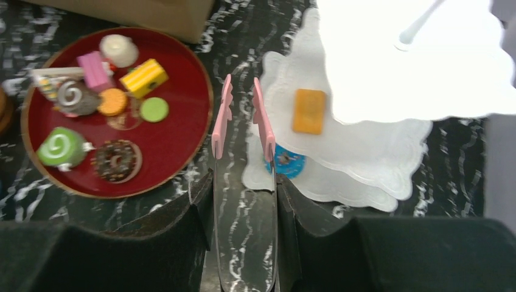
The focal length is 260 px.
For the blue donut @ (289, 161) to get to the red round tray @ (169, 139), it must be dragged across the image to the left.
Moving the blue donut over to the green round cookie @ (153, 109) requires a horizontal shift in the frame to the left.
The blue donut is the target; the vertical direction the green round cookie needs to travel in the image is down.
